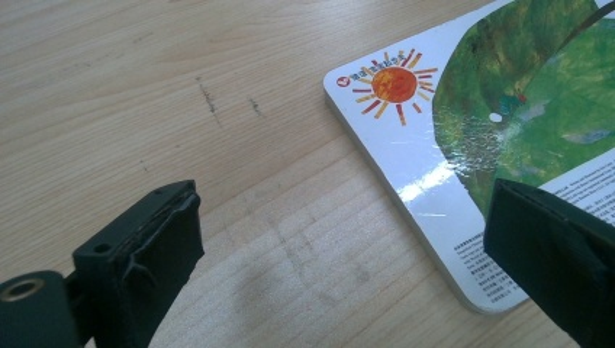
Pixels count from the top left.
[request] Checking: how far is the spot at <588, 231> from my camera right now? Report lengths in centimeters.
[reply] 6.4 cm.
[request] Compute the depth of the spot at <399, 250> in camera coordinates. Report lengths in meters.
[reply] 0.130 m.
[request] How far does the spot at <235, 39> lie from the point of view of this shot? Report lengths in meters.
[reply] 0.196 m.
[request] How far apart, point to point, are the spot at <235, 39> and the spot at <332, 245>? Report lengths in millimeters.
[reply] 141 mm.
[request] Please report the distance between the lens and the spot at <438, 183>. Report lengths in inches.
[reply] 5.2 in.
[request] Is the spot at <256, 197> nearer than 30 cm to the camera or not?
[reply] Yes.
